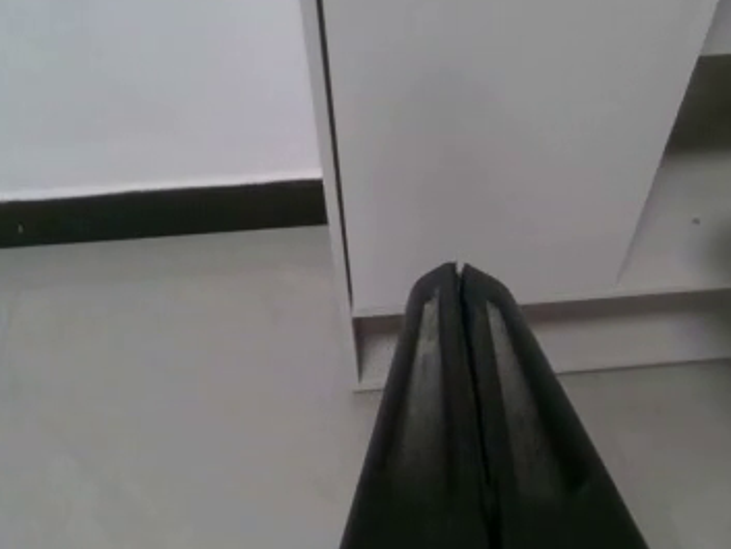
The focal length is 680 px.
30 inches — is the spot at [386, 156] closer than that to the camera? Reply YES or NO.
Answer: YES
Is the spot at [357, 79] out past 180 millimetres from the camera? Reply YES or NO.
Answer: YES
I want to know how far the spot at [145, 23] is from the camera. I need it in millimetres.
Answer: I'd estimate 607 millimetres.
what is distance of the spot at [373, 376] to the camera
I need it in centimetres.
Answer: The depth is 63.1 centimetres.
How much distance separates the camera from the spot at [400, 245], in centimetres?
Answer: Somewhere near 49.2 centimetres.
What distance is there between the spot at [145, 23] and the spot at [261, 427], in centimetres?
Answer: approx 37.3 centimetres
